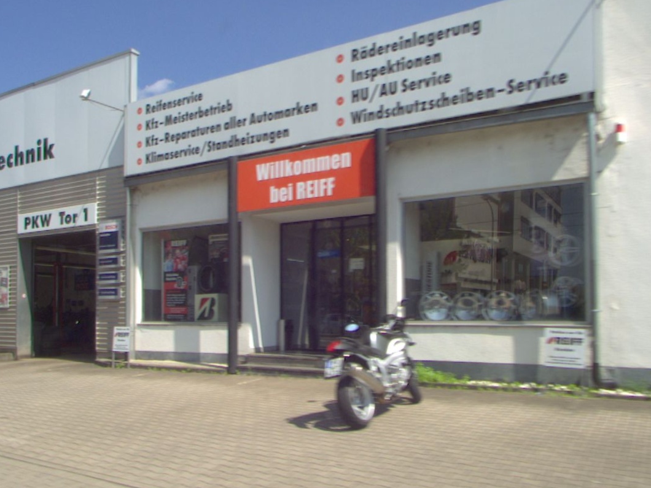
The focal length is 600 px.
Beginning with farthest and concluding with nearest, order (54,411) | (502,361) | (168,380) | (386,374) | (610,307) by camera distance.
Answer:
(168,380) > (502,361) > (610,307) > (54,411) > (386,374)

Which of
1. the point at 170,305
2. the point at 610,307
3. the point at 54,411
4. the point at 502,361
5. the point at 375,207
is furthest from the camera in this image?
the point at 170,305

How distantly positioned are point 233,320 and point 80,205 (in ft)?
18.1

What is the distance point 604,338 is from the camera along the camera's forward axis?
849 cm

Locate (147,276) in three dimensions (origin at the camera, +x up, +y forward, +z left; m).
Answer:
(-0.70, 13.25, 4.00)

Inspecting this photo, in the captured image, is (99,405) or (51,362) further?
(51,362)

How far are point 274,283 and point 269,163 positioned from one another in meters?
2.45

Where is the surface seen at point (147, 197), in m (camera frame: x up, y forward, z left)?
(0.99, 13.02, 3.90)

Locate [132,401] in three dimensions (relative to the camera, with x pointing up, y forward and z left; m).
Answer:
(-2.12, 8.19, 2.72)

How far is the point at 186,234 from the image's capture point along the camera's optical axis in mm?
14461

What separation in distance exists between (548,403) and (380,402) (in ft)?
6.82

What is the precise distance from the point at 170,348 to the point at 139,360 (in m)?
0.70

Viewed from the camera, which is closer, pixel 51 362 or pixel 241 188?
pixel 241 188

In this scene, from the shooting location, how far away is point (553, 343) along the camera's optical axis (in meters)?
8.34

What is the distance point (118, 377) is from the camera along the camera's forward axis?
1051 centimetres

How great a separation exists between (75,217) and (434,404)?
32.7 ft

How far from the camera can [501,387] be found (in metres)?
8.55

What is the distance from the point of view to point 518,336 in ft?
29.7

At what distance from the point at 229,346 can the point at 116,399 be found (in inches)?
133

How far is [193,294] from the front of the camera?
1355 centimetres

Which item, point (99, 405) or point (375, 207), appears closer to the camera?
point (99, 405)

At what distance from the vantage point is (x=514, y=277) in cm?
1958

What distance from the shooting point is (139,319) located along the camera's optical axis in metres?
12.9
